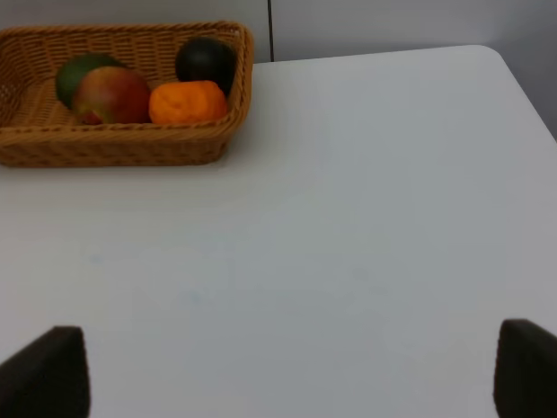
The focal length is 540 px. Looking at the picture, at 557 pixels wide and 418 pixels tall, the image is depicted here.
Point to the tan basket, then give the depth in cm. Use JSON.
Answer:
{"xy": [104, 155], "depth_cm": 53.2}

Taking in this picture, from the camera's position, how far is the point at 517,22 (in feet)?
2.22

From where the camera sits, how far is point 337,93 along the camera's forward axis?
2.046ft

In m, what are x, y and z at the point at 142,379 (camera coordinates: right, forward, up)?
(-0.099, 0.395, -0.124)

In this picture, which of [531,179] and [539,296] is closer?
[539,296]

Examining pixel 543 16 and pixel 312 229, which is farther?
pixel 543 16

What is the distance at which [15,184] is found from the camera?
54.5cm

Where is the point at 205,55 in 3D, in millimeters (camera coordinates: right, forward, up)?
(-75, 561, 158)

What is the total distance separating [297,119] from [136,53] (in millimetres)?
208

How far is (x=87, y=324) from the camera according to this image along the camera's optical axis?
0.43 m

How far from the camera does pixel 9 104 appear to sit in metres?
0.62

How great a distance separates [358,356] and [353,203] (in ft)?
0.51

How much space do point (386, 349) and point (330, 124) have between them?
0.27 meters

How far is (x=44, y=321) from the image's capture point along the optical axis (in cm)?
43.4

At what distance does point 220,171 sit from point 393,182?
17.1 cm

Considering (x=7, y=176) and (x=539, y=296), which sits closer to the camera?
(x=539, y=296)

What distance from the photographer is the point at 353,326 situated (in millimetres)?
416

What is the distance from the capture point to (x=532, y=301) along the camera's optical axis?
423 millimetres
